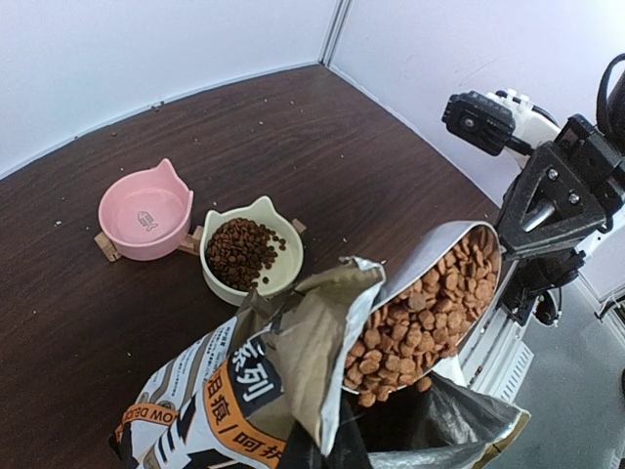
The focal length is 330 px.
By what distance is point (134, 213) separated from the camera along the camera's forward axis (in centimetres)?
40.3

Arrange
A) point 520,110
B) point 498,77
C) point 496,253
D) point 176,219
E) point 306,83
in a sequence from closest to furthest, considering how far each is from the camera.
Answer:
point 496,253 → point 520,110 → point 176,219 → point 498,77 → point 306,83

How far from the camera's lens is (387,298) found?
0.13 m

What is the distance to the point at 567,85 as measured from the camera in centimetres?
48.7

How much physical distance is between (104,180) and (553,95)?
2.829 feet

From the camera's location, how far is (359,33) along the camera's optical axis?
2.509 feet

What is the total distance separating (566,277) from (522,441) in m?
0.28

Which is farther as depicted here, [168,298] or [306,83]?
[306,83]

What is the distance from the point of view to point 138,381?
31.7 centimetres

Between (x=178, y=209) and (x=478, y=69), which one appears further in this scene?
(x=478, y=69)

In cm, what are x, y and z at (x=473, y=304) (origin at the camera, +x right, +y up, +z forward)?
(7.7, -3.0, 15.2)

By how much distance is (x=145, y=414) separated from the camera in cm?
18.6

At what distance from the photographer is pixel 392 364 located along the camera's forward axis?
137mm

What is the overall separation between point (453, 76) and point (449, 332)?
71.7 cm

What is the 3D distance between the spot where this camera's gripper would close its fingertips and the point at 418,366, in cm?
6.6

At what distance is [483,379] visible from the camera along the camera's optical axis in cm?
42.9

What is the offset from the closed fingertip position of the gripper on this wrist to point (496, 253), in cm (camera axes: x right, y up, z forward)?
(9.2, 4.8, 6.5)

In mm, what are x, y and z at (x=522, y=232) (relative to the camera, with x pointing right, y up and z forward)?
(115, 7, 163)

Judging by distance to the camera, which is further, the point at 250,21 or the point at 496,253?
the point at 250,21

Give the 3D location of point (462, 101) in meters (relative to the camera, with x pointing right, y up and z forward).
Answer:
(0.102, 0.103, 0.207)

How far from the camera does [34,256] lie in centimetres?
34.7

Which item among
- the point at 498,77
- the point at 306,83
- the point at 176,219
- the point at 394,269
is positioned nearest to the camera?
the point at 176,219

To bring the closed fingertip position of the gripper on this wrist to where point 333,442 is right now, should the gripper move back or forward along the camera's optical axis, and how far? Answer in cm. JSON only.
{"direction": "back", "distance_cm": 2.5}

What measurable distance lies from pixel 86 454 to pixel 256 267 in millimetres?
314

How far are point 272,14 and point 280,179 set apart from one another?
0.43 metres

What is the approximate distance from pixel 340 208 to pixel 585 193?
40.5 centimetres

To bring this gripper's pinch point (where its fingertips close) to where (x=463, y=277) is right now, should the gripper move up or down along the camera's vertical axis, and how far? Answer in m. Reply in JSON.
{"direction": "up", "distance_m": 0.037}
